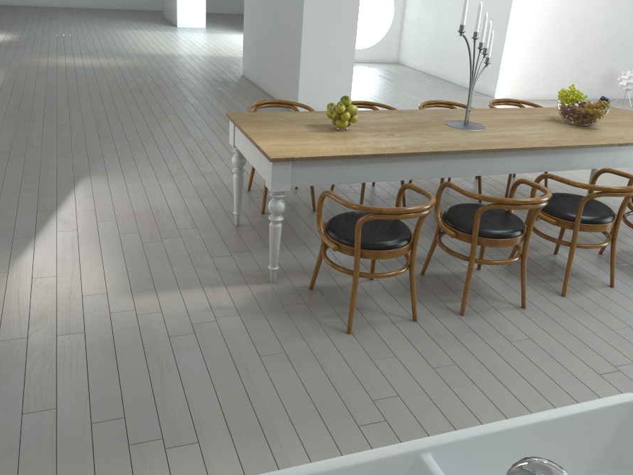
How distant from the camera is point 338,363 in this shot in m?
3.04

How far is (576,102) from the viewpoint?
452 centimetres

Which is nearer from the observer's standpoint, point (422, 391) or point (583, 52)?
point (422, 391)

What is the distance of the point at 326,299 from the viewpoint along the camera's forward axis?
3597mm

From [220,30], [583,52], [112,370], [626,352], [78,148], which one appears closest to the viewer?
[112,370]

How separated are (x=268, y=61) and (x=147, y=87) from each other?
171cm

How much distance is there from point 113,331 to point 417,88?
7.80 metres

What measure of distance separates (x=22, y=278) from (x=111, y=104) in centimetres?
442

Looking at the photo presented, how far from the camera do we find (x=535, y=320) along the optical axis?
3556 mm

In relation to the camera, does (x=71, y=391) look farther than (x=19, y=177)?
No

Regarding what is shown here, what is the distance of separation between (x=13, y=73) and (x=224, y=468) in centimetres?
817

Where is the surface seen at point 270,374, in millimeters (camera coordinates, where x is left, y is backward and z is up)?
(212, -2922, -637)

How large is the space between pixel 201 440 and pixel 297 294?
1262 mm

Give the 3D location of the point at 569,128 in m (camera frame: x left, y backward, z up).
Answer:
(-1.79, -4.44, 0.77)

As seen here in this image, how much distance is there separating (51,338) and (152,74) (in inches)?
280

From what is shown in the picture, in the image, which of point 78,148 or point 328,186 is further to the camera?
point 78,148

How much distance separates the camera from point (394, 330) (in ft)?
11.0

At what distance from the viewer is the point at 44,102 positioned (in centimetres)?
738

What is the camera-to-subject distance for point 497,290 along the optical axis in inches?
151

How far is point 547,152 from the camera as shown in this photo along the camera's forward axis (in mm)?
4036

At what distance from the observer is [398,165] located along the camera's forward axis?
367 cm

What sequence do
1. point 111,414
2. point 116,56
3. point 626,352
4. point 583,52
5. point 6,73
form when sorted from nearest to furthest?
1. point 111,414
2. point 626,352
3. point 6,73
4. point 583,52
5. point 116,56

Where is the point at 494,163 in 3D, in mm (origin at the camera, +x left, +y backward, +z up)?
(-1110, -3918, 462)
